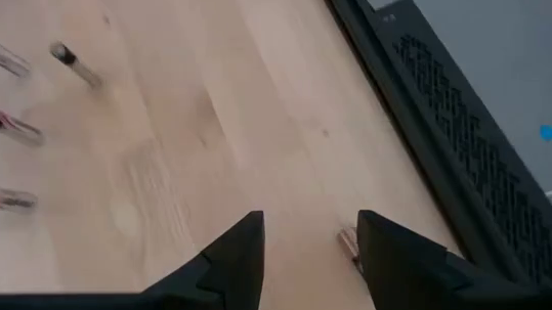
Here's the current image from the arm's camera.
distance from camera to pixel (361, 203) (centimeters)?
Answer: It's roughly 22.4 centimeters from the lens.
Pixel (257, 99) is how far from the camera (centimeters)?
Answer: Pixel (257, 99) sits about 25.1 centimeters away.
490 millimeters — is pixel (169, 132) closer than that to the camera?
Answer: yes
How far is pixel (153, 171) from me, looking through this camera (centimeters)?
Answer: Looks like 24.1 centimeters.
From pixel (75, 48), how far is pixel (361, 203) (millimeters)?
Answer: That's roughly 256 millimeters.
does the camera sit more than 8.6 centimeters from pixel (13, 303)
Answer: no
